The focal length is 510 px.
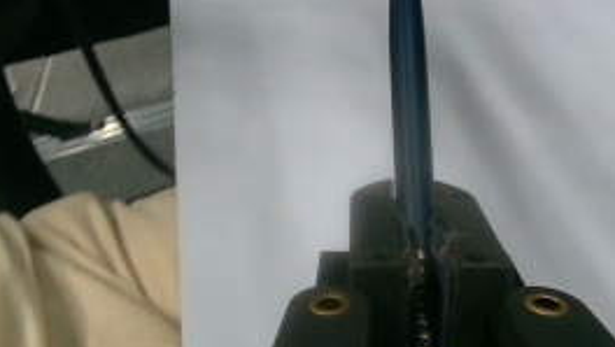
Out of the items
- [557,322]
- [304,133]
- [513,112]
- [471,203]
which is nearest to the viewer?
[557,322]

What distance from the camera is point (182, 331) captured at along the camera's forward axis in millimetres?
239

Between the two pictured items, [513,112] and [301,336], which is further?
[513,112]

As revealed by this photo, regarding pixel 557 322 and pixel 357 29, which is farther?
pixel 357 29

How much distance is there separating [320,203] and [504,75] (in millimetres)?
138

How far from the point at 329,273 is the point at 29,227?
0.322m

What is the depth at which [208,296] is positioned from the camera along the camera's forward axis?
248mm

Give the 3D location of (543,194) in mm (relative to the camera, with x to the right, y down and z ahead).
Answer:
(117, 10, 239)

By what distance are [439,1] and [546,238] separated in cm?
20.9

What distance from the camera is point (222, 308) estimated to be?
24.2cm

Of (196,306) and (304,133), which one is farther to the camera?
(304,133)

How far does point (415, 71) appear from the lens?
0.321 ft

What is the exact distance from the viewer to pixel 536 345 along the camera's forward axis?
0.199 ft

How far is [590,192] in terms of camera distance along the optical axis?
0.765 feet

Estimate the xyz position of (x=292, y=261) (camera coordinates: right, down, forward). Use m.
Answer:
(-0.007, 0.044, 0.250)

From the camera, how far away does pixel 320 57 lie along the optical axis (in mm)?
351

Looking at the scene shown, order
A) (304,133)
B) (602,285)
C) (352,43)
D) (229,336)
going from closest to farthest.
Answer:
(602,285)
(229,336)
(304,133)
(352,43)

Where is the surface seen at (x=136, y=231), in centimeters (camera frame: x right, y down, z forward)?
(-11.3, 3.9, 34.8)

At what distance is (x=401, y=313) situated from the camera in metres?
0.078

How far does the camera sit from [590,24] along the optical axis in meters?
0.311

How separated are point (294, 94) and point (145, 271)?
146 millimetres

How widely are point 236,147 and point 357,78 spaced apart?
0.089 m

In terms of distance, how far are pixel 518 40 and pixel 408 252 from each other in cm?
28.0
